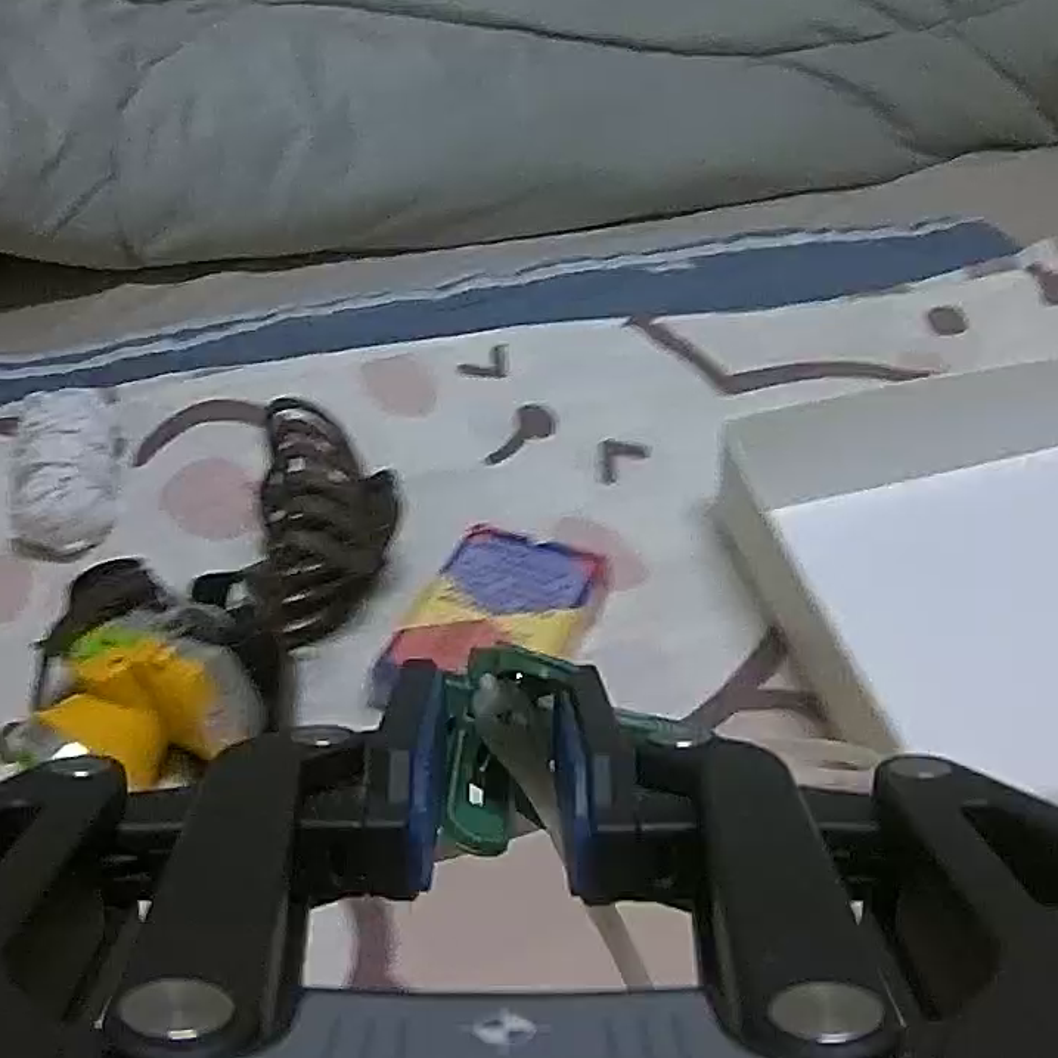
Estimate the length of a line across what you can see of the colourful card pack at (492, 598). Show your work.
Actual size: about 8.2 cm
Edge pixels: (401, 620), (609, 572)
Size in the image = sqrt((609 - 401)^2 + (620 - 572)^2) = 213 px
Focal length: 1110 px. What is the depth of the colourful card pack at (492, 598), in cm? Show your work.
Distance from the camera = focal length * actual size / size in the image = 1110 * 8.2 / 213 = 42.7 cm
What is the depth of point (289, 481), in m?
0.415
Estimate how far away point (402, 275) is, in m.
0.668
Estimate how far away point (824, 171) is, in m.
0.747
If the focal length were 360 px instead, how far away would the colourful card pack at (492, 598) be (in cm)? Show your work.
Distance from the camera = focal length * actual size / size in the image = 360 * 8.2 / 213 = 13.9 cm
